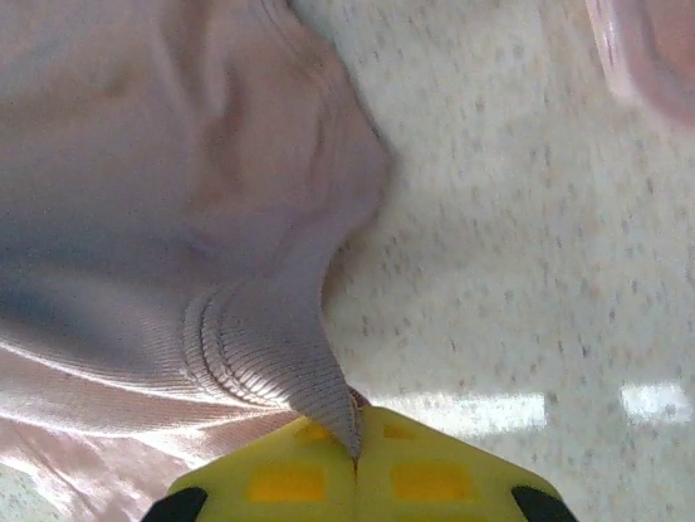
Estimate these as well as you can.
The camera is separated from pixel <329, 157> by 7.8 inches.
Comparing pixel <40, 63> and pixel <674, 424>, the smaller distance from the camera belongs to pixel <674, 424>.
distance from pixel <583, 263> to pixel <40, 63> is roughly 10.1 inches
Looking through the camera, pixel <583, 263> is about 6.9 inches away.
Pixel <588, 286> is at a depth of 7.0 inches.
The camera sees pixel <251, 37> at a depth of 7.7 inches.
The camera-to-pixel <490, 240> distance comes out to 7.3 inches.
